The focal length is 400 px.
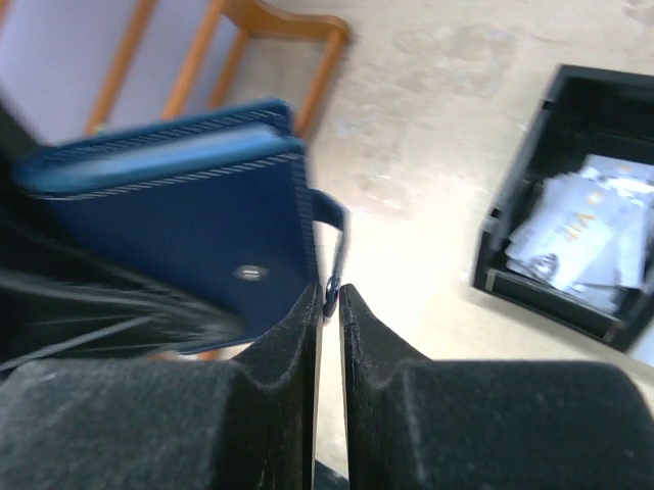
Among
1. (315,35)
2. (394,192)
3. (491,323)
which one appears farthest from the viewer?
(315,35)

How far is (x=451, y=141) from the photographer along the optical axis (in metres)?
0.411

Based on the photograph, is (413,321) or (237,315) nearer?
(237,315)

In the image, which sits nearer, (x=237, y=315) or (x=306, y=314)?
(x=306, y=314)

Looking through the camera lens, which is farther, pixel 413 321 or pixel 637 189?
pixel 413 321

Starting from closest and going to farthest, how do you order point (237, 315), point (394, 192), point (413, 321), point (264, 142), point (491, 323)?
point (264, 142)
point (237, 315)
point (491, 323)
point (413, 321)
point (394, 192)

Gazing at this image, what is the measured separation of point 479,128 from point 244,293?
0.339m

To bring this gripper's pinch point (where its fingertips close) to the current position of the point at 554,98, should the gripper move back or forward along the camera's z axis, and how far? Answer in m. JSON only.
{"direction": "forward", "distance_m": 0.144}

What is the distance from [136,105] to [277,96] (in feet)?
0.574

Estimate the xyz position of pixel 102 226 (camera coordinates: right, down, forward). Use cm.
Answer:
(-6.6, -0.7, 11.4)

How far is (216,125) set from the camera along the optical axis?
11.3cm

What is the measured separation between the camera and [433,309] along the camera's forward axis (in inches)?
15.17

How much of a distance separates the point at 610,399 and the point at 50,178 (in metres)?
0.126

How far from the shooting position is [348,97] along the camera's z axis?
19.02 inches

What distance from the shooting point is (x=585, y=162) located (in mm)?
335

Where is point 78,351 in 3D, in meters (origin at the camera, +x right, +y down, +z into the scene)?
(-0.092, 0.036, 0.142)

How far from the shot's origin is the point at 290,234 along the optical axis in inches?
5.04

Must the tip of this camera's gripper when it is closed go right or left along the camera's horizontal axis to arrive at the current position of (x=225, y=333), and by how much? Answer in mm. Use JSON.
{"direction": "left", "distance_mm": 42}

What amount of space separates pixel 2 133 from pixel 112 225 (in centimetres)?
3.8

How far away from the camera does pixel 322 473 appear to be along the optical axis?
16.01 inches

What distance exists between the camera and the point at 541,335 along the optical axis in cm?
33.8

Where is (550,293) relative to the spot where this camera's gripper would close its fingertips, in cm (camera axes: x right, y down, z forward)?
(16.6, 1.7, 15.4)

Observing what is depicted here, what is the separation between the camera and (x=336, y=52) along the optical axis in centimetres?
48.4

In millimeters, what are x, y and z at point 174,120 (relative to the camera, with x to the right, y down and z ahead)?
(-45, -36, 112)

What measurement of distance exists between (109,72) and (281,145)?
1.494 ft

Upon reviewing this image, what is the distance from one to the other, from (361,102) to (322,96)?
0.185 ft

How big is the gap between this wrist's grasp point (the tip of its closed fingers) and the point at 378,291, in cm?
27.1
